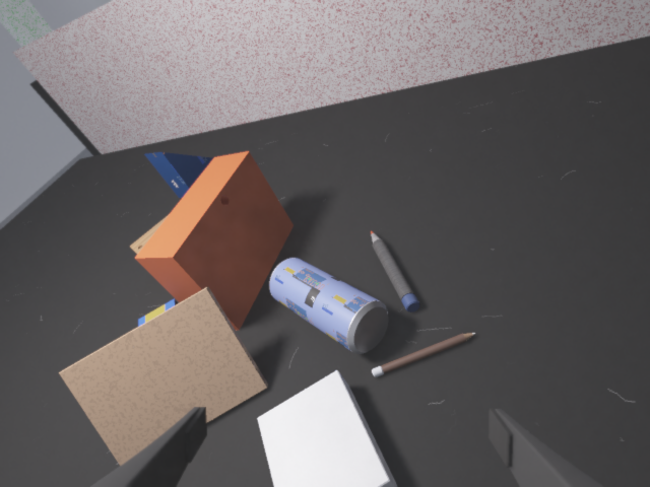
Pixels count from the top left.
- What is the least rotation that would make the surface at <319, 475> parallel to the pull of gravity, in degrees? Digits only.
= 90
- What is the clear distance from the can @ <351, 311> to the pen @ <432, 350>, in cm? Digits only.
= 1.7
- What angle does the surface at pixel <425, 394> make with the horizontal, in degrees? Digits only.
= 0
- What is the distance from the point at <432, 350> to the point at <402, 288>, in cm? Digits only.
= 7.3
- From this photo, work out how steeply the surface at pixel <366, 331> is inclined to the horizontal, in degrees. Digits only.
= 90
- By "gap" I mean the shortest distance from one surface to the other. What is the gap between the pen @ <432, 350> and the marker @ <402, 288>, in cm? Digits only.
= 4.5
